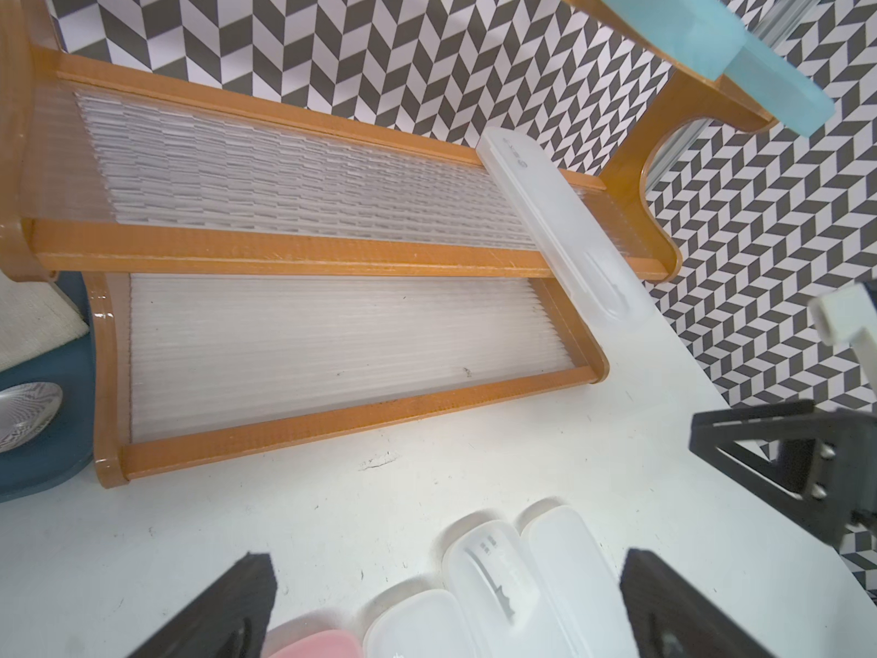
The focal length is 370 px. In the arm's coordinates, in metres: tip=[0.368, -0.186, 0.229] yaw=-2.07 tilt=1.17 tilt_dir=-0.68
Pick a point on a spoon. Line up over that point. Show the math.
Spoon: at (12, 414)
Going straight down, the gripper lands at: (310, 620)
Gap right in the picture ≈ -0.201 m
Gap up in the picture ≈ 0.092 m
Picture right, in the arm's axes = (cos(yaw), sin(yaw)) = (cos(-2.07), sin(-2.07)) = (-0.479, -0.878)
Picture up, in the arm's axes = (-sin(yaw), cos(yaw)) = (0.878, -0.479)
Move = gap right × picture right + gap up × picture up = -0.201 × (-0.479, -0.878) + 0.092 × (0.878, -0.479) = (0.177, 0.132) m
Target = tip + move = (0.368, -0.186) + (0.177, 0.132) = (0.545, -0.054) m
Length of the move = √(0.177² + 0.132²) = 0.221 m
Lined up before the move (within 0.02 m)? 0.221 ≥ 0.02, so no
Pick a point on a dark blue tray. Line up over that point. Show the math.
Dark blue tray: at (60, 458)
Going straight down, the gripper lands at: (310, 620)
Gap right in the picture ≈ -0.173 m
Gap up in the picture ≈ 0.075 m
Picture right, in the arm's axes = (cos(yaw), sin(yaw)) = (cos(-2.07), sin(-2.07)) = (-0.479, -0.878)
Picture up, in the arm's axes = (-sin(yaw), cos(yaw)) = (0.878, -0.479)
Move = gap right × picture right + gap up × picture up = -0.173 × (-0.479, -0.878) + 0.075 × (0.878, -0.479) = (0.149, 0.116) m
Target = tip + move = (0.368, -0.186) + (0.149, 0.116) = (0.517, -0.070) m
Length of the move = √(0.149² + 0.116²) = 0.189 m
Lined up before the move (within 0.02 m)? 0.189 ≥ 0.02, so no
